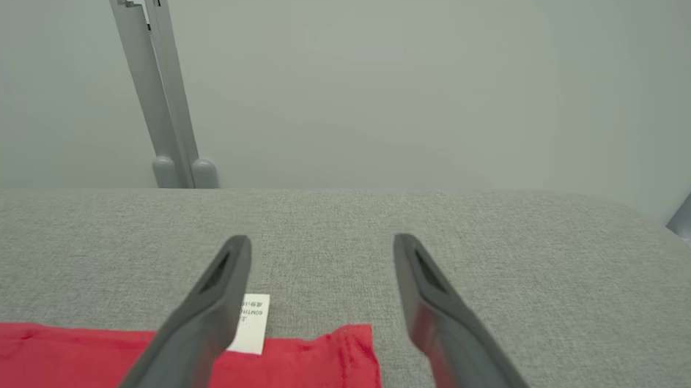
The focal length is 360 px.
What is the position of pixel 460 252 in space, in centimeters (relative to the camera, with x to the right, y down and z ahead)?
(8.1, 4.2, 26.3)

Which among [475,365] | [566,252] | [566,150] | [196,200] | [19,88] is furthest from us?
[566,150]

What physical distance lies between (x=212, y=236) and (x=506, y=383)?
224 millimetres

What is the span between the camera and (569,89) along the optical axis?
58.6cm

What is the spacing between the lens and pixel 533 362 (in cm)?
19.2

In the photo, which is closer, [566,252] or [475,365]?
[475,365]

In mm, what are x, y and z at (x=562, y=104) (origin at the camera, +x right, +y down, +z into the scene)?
(334, -138, 598)

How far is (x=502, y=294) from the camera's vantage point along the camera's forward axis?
9.15 inches

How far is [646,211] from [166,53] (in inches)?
35.50

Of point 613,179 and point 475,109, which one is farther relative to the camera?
point 613,179

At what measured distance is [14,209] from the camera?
0.264 metres

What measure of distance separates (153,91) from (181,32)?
106mm

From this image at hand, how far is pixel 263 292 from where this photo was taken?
212 millimetres

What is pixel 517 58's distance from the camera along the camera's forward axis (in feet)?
1.809

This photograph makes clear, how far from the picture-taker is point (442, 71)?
55.1 centimetres

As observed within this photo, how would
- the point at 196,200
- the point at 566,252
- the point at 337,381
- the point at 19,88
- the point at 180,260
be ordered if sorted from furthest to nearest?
the point at 19,88 > the point at 196,200 > the point at 566,252 > the point at 180,260 > the point at 337,381

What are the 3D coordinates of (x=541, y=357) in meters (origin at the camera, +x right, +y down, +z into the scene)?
(0.104, 0.087, 0.196)

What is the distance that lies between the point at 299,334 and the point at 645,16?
0.644 m

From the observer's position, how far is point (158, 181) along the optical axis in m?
0.613

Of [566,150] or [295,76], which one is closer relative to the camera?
[295,76]

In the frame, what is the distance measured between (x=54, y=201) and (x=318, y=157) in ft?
1.287

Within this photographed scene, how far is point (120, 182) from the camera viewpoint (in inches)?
24.28

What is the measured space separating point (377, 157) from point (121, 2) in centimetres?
43.4
